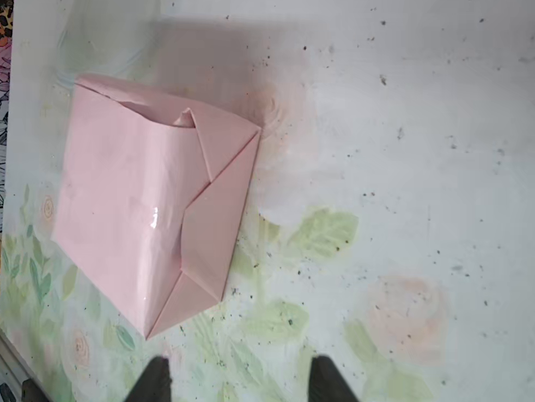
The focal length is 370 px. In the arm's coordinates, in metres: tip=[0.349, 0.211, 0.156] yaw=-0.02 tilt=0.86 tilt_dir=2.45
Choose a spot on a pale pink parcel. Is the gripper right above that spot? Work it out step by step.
Pale pink parcel: at (159, 158)
Spot straight below the gripper: (410, 271)
Error right in the image ≈ -0.108 m
Error up in the image ≈ 0.058 m
Image right, in the arm's axes = (cos(yaw), sin(yaw)) = (cos(-0.02), sin(-0.02)) = (1.000, -0.020)
Image up, in the arm's axes = (-sin(yaw), cos(yaw)) = (0.020, 1.000)
Move = error right · image right + error up · image up = -0.108 · (1.000, -0.020) + 0.058 · (0.020, 1.000) = (-0.107, 0.060) m
New position = tip + move = (0.349, 0.211) + (-0.107, 0.060) = (0.242, 0.271) m
Distance to move = √((-0.107)² + 0.060²) = 0.123 m
Lined up (within 0.02 m)? 0.123 ≥ 0.02, so no
